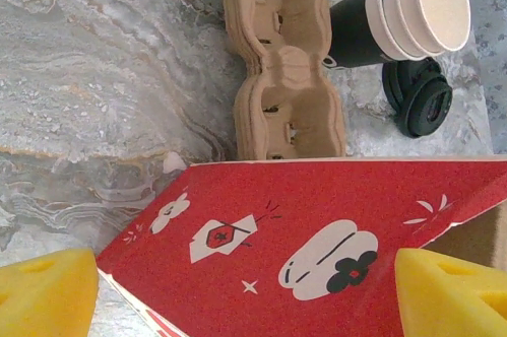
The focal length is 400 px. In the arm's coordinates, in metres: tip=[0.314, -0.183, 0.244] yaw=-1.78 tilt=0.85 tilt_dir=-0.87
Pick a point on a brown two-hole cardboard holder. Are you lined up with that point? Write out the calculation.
Brown two-hole cardboard holder: pixel (289, 116)
Where the gripper would land, going straight down: (58, 221)
Error right in the picture: about 0.194 m
Error up in the picture: about 0.094 m
Picture right, in the arm's axes = (cos(yaw), sin(yaw)) = (cos(-1.78), sin(-1.78)) = (-0.208, -0.978)
Picture up, in the arm's axes = (-sin(yaw), cos(yaw)) = (0.978, -0.208)
Move = error right * picture right + error up * picture up = 0.194 * (-0.208, -0.978) + 0.094 * (0.978, -0.208) = (0.052, -0.209) m
Goal = tip + move = (0.314, -0.183) + (0.052, -0.209) = (0.366, -0.392) m
Distance to move = sqrt(0.052^2 + (-0.209)^2) = 0.215 m
Lined up (within 0.02 m)? 0.215 >= 0.02, so no
